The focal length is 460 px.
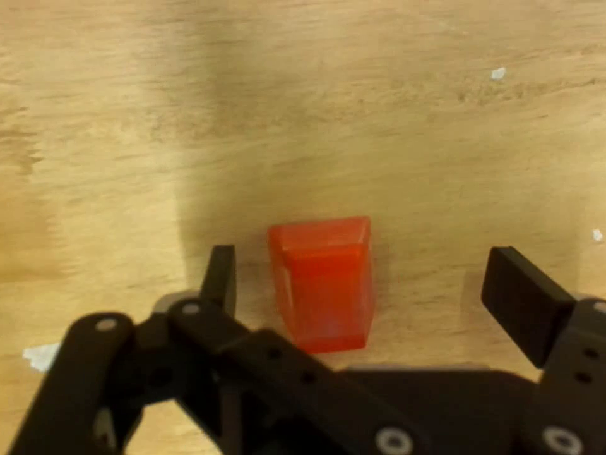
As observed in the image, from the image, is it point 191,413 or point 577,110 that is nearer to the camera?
point 191,413

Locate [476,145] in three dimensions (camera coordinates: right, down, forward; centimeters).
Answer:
(6.4, -3.1, 17.7)

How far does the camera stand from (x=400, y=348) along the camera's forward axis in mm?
203

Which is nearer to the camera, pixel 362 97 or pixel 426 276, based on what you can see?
pixel 362 97

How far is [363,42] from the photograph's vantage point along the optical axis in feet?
0.541

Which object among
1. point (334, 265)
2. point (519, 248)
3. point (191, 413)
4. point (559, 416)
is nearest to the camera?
point (559, 416)

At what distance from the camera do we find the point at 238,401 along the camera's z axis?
0.312ft

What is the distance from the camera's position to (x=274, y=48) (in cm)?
16.5

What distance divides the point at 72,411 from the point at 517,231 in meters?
0.168

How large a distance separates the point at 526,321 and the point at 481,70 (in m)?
0.089

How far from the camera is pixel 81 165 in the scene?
0.577ft

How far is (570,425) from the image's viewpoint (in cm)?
7.4

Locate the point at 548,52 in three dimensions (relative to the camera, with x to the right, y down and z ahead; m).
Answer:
(0.086, -0.061, 0.168)

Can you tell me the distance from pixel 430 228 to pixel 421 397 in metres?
0.106

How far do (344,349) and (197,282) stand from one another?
67 millimetres

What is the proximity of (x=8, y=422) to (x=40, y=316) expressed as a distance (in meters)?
0.062

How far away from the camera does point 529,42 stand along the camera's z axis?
166 mm

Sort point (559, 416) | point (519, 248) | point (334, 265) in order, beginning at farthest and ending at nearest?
point (519, 248)
point (334, 265)
point (559, 416)

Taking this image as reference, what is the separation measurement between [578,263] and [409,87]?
0.100 m

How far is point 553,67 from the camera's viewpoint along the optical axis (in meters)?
0.169

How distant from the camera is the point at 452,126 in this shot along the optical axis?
0.175m

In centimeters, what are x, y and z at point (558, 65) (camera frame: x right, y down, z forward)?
(9.0, -5.7, 16.9)

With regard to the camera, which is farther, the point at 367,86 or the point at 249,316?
the point at 249,316
